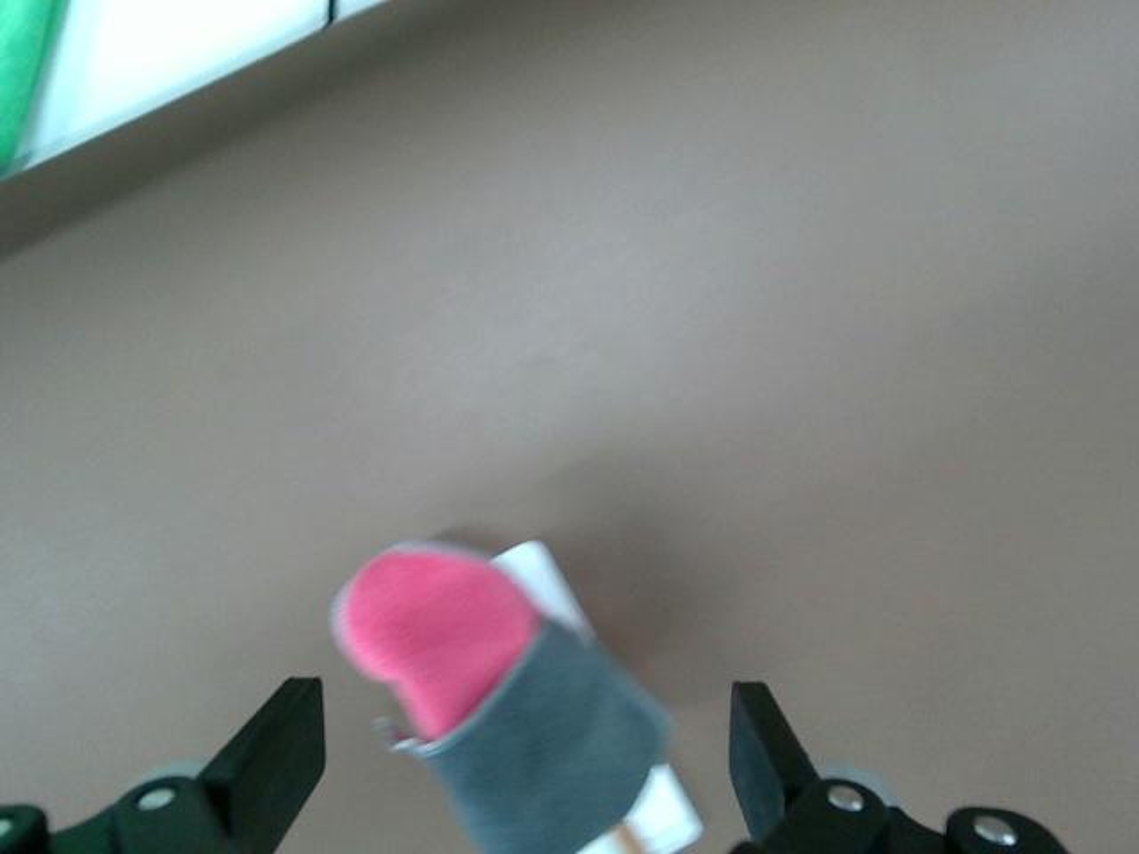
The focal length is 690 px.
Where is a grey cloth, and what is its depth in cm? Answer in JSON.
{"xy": [543, 769], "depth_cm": 33.9}
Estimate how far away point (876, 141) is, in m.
0.460
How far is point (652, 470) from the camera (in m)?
0.462
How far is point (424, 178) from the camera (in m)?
0.447
